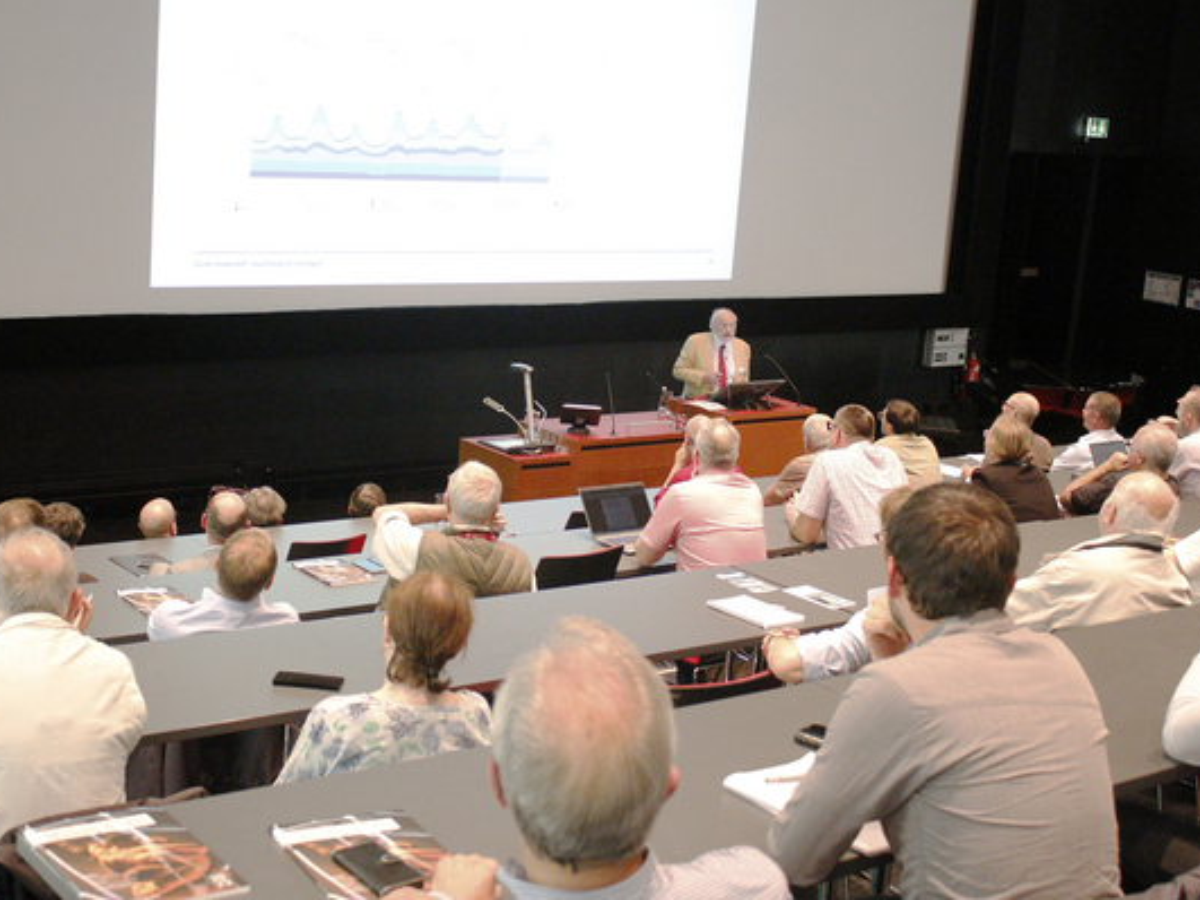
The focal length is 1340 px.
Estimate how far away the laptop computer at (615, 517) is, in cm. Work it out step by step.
Edges: (584, 512), (651, 512)
Actual size ≈ 27.8 cm
Size in pixels = 651 − 584 = 67 px
Depth = focal length × actual size / size in pixels = 1340 × 27.8 / 67 = 556.0 cm
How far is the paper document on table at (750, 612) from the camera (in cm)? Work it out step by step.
Edges: (712, 599), (799, 626)
Actual size ≈ 25.8 cm
Size in pixels = √((799 − 712)² + (626 − 599)²) = 91 px
Depth = focal length × actual size / size in pixels = 1340 × 25.8 / 91 = 379.9 cm
